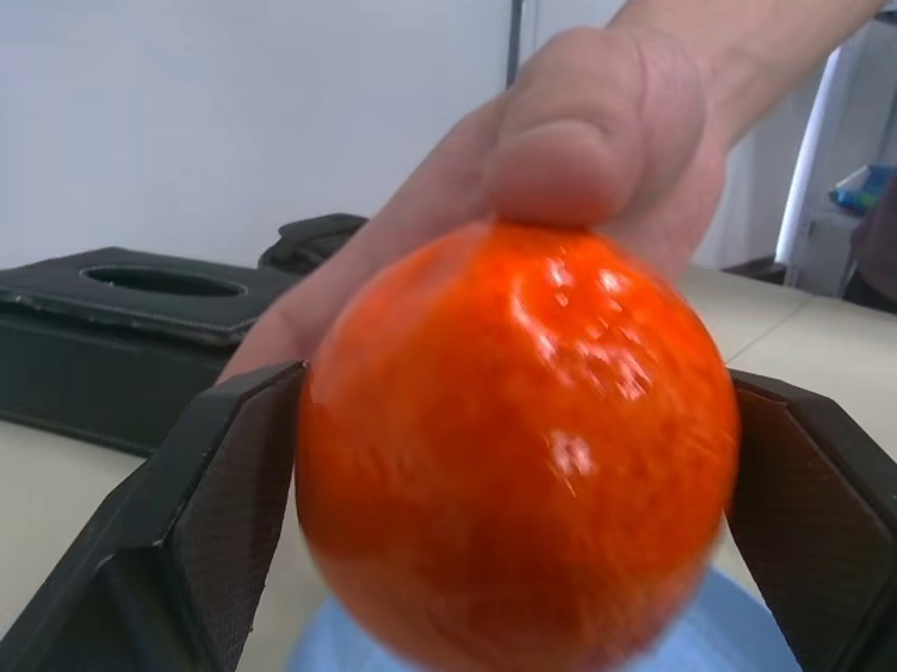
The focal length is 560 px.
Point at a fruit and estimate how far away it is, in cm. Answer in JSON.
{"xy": [520, 447], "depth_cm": 6.7}
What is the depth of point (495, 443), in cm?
6.7
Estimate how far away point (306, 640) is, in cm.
19.3
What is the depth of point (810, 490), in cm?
6.9
